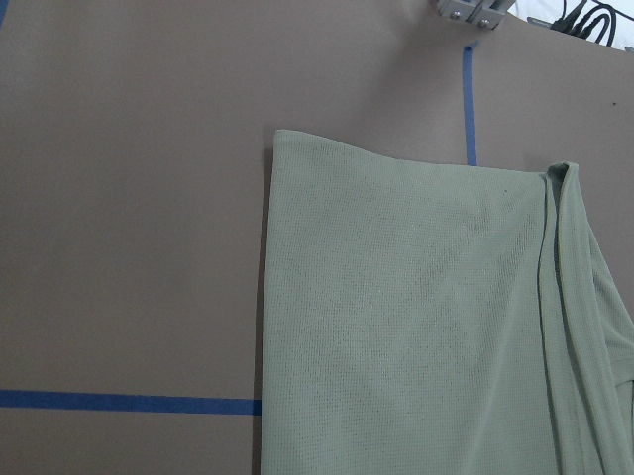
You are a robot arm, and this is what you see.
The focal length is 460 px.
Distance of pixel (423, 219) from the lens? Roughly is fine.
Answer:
around 39cm
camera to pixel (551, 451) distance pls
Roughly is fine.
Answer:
around 36cm
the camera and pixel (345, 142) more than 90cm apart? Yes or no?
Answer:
no
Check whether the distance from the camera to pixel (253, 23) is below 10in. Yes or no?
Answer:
no
